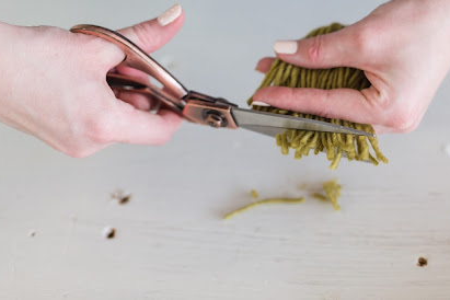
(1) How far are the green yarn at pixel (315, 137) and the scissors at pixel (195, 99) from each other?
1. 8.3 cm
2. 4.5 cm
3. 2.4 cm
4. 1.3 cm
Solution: 1. 8.3 cm
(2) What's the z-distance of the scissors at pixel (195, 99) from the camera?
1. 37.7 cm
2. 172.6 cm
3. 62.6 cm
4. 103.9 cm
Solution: 3. 62.6 cm
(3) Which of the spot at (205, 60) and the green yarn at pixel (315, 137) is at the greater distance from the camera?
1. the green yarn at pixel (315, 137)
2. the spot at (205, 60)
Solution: 2. the spot at (205, 60)
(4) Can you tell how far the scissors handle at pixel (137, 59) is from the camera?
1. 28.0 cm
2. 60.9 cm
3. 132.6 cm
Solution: 2. 60.9 cm
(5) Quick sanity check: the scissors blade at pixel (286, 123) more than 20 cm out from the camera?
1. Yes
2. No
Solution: 1. Yes
